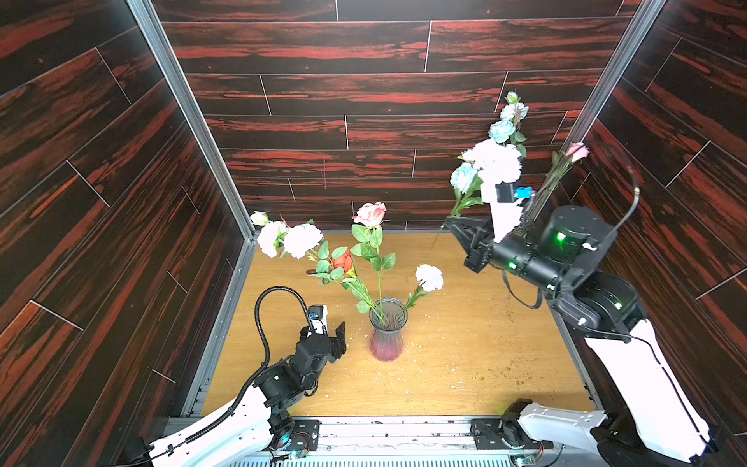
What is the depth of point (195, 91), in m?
0.825
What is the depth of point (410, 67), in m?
0.761
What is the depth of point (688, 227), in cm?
60.1
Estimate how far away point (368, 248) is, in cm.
71.0
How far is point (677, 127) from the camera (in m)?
0.622
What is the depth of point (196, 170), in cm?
90.5
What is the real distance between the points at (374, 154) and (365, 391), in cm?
75.1
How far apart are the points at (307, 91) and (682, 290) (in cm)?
103.0
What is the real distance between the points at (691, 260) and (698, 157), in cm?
21.1
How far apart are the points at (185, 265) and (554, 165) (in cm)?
118.7
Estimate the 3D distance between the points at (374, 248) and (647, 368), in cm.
52.0
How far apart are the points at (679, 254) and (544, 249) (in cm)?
49.6
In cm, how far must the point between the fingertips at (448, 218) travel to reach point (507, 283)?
15.0
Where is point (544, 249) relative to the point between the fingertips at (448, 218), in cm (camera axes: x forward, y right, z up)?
-13.8, 9.1, -6.1
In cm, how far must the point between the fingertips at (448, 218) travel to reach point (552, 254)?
18.7
